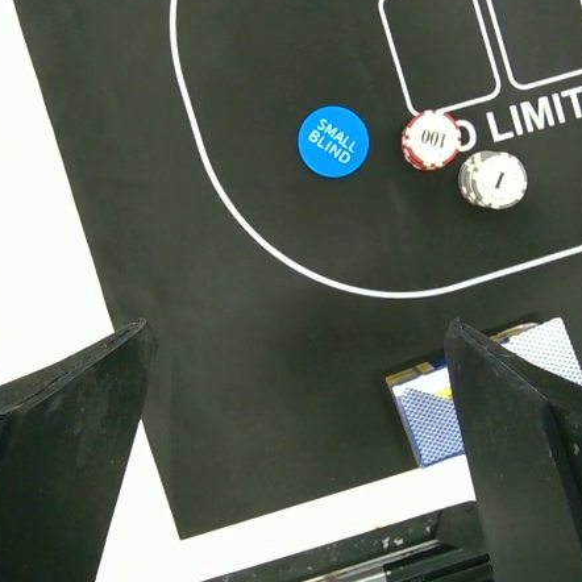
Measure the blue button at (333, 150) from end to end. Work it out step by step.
Real size ≈ 5.0 cm
Edges: (333, 107), (333, 177)
Apparent size = 177 − 107 = 70 px
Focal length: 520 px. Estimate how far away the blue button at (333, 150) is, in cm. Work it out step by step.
Depth = focal length × real size ÷ apparent size = 520 × 5.0 ÷ 70 = 37.1 cm
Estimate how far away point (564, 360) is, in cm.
36.5
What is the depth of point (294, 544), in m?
0.38
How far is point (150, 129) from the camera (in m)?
0.36
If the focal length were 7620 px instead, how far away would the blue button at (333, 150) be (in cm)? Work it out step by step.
Depth = focal length × real size ÷ apparent size = 7620 × 5.0 ÷ 70 = 544.3 cm
